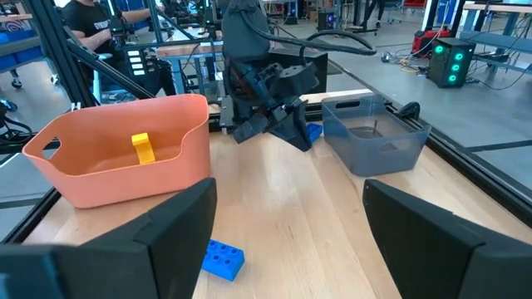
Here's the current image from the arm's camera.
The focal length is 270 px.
The approach depth from the fingertips to the blue block located at (224, 260) is about 0.155 meters.
Measured against the claw, the blue block located at (224, 260) lies left.
In the tool frame, the up-or-down offset from the tool line to the blue block located at (224, 260) is 0.181 meters down.
